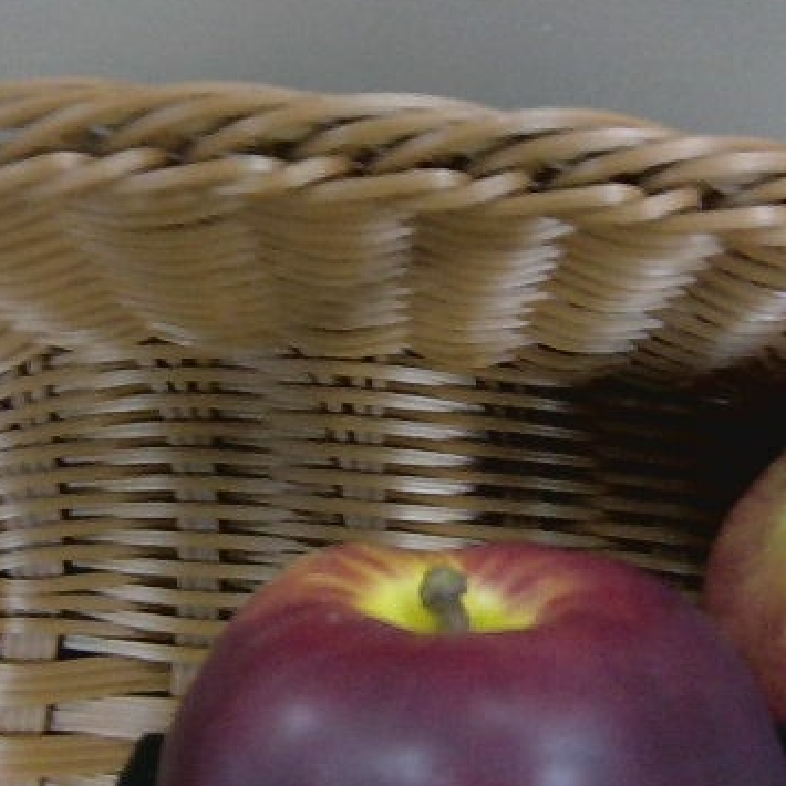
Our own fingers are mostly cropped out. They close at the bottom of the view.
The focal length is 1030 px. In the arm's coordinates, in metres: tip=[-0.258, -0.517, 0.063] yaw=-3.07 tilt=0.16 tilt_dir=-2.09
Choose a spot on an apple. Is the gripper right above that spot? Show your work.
Apple: pixel (494, 733)
Where the gripper would land: (458, 762)
Error right in the image ≈ 0.001 m
Error up in the image ≈ 0.014 m
Image right, in the arm's axes = (cos(yaw), sin(yaw)) = (cos(-3.07), sin(-3.07)) = (-0.997, -0.072)
Image up, in the arm's axes = (-sin(yaw), cos(yaw)) = (0.072, -0.997)
Move = error right × image right + error up × image up = 0.001 × (-0.997, -0.072) + 0.014 × (0.072, -0.997) = (0.000, -0.014) m
New position = tip + move = (-0.258, -0.517) + (0.000, -0.014) = (-0.258, -0.531) m
Length of the move = √(0.000² + (-0.014)²) = 0.014 m
Lined up (within 0.02 m)? 0.014 < 0.02, so yes
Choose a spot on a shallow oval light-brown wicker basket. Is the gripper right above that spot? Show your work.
Shallow oval light-brown wicker basket: pixel (40, 359)
Where the gripper would land: (458, 762)
Error right in the image ≈ -0.071 m
Error up in the image ≈ 0.066 m
Image right, in the arm's axes = (cos(yaw), sin(yaw)) = (cos(-3.07), sin(-3.07)) = (-0.997, -0.072)
Image up, in the arm's axes = (-sin(yaw), cos(yaw)) = (0.072, -0.997)
Move = error right × image right + error up × image up = -0.071 × (-0.997, -0.072) + 0.066 × (0.072, -0.997) = (0.076, -0.061) m
New position = tip + move = (-0.258, -0.517) + (0.076, -0.061) = (-0.182, -0.578) m
Length of the move = √(0.076² + (-0.061)²) = 0.097 m
Lined up (within 0.02 m)? 0.097 ≥ 0.02, so no
